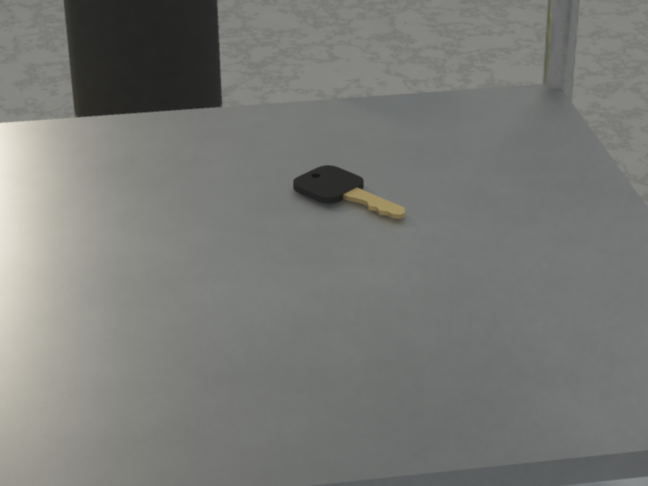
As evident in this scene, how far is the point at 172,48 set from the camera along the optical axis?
863 mm

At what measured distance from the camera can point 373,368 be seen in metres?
0.538

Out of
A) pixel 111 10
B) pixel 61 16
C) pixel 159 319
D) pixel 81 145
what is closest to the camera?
pixel 159 319

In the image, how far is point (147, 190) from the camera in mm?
658

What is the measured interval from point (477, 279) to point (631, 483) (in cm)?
30.3

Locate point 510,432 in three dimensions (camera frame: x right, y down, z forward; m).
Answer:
(0.061, 0.062, 0.505)

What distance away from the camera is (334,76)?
3.325m

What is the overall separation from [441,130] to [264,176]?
0.091 meters

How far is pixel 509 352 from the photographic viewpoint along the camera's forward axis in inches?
21.51

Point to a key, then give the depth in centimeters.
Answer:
(343,188), 65.2 centimeters

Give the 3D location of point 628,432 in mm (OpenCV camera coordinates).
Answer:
(100, 62, 505)

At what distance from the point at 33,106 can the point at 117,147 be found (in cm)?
257.0

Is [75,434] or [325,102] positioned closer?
[75,434]

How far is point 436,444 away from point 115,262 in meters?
0.169

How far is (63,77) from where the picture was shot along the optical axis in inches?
131.32

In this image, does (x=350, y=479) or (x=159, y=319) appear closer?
(x=350, y=479)

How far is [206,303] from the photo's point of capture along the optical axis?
57.8 cm

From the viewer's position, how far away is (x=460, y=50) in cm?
344.6
